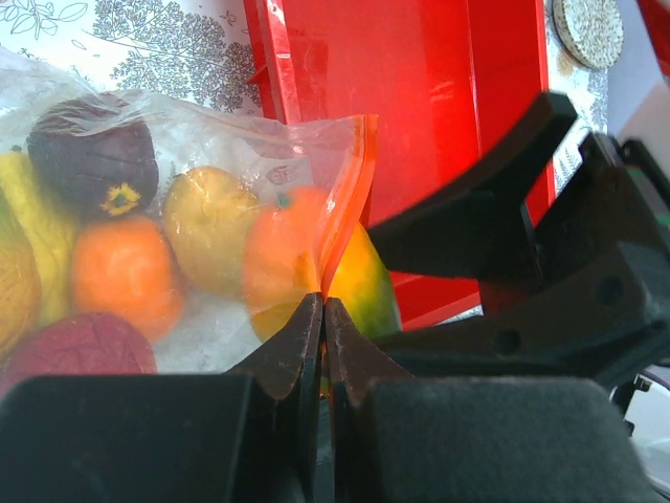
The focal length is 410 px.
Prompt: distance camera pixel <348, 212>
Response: Approximately 148 millimeters

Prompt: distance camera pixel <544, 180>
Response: Approximately 422 millimeters

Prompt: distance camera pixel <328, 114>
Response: Approximately 363 millimeters

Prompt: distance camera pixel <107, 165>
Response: Approximately 232 millimeters

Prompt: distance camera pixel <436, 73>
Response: Approximately 422 millimeters

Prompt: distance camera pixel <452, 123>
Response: Approximately 441 millimeters

